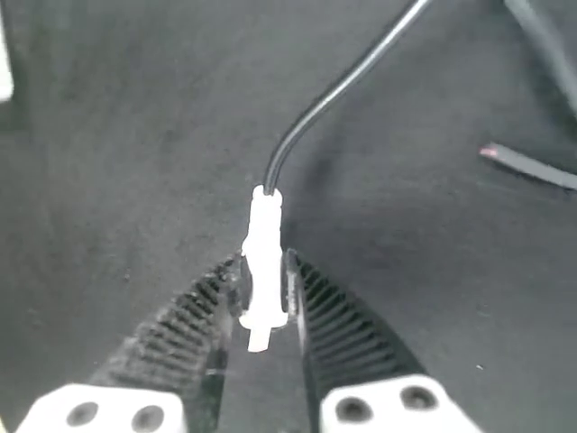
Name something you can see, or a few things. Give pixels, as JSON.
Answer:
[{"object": "white plug", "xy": [261, 243]}]

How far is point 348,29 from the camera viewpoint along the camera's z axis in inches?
4.65

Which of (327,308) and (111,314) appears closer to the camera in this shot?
(327,308)

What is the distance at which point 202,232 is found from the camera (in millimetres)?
144

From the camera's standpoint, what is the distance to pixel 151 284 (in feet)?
0.503

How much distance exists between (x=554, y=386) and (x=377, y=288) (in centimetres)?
8.7

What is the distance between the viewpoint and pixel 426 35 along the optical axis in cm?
11.8

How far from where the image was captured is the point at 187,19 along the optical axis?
0.389 ft

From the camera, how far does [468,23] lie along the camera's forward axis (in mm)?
116

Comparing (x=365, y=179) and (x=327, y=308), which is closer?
(x=327, y=308)

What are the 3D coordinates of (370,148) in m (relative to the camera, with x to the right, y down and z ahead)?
(0.028, -0.020, 0.131)

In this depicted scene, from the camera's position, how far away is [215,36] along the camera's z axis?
120 millimetres

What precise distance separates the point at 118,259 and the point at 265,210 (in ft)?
0.204

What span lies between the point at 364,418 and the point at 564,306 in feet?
0.377

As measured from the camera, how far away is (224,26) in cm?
11.9

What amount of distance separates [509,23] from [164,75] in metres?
0.101

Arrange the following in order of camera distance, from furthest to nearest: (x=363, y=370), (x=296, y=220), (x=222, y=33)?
1. (x=296, y=220)
2. (x=222, y=33)
3. (x=363, y=370)

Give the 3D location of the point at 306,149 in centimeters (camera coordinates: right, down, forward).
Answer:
(0.7, -2.0, 13.2)
